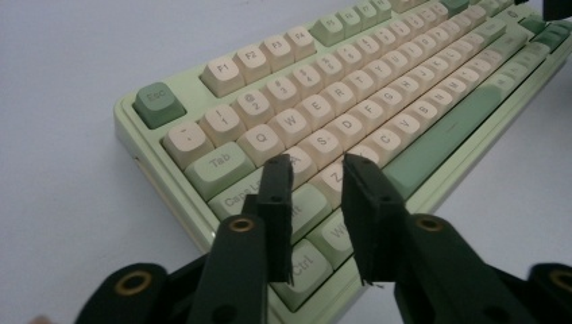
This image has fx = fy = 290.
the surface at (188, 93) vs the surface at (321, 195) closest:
the surface at (321, 195)
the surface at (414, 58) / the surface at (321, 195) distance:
13.1 centimeters
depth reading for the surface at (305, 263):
11.3 centimeters
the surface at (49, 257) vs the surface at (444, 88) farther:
the surface at (444, 88)
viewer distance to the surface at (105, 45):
21.4 centimeters
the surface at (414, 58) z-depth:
19.8 centimeters
